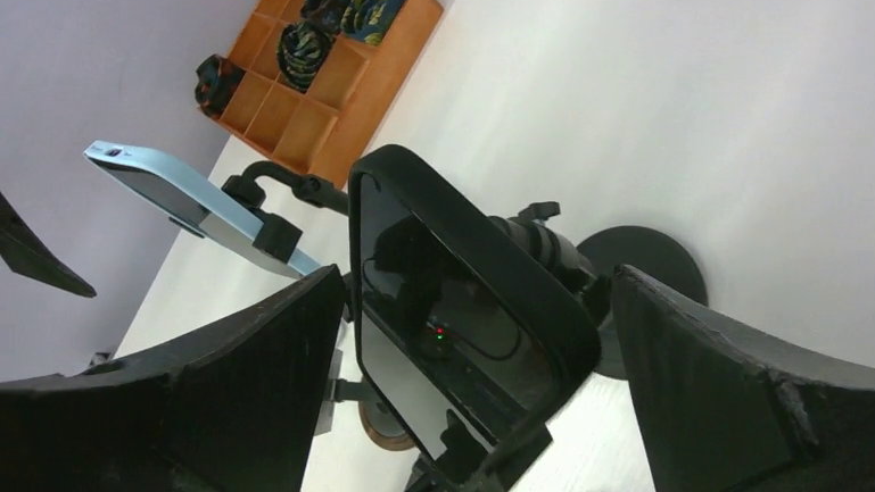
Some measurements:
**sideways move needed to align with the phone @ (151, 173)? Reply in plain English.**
To be in line with the phone @ (151, 173), the fingertips should slide 15.6 cm left.

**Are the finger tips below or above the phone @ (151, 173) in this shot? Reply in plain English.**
The finger tips appear below the phone @ (151, 173) in the shot.

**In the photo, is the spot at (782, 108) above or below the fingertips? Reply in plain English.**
In the photo, the spot at (782, 108) is above the fingertips.

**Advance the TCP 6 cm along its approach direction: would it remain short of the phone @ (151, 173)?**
Yep

